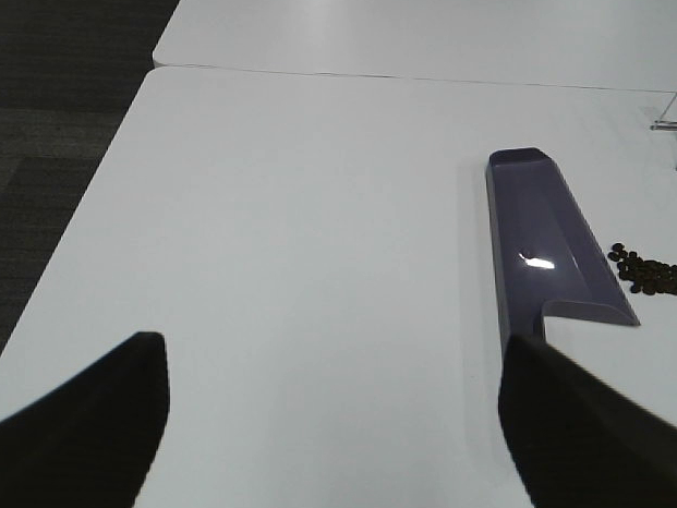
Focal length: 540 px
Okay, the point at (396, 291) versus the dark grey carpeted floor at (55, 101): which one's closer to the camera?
The point at (396, 291).
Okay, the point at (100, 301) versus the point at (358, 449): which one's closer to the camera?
The point at (358, 449).
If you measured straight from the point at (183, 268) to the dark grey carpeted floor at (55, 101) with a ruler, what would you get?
153.0 centimetres.
